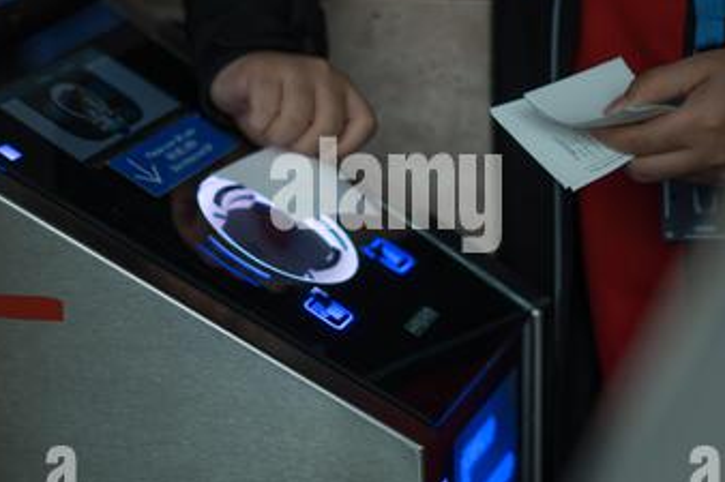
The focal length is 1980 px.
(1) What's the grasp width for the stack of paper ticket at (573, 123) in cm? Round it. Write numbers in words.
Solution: Seven centimetres.
